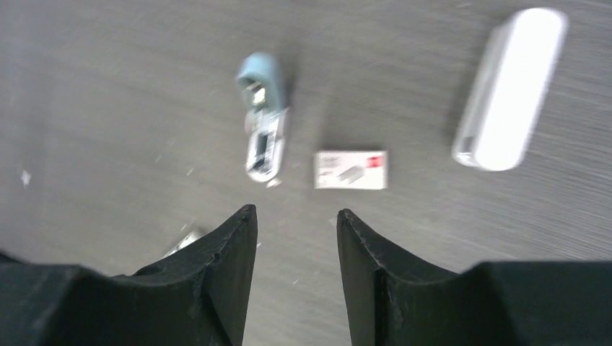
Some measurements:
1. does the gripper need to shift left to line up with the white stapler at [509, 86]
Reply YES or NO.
NO
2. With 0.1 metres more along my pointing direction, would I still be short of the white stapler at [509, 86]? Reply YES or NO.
NO
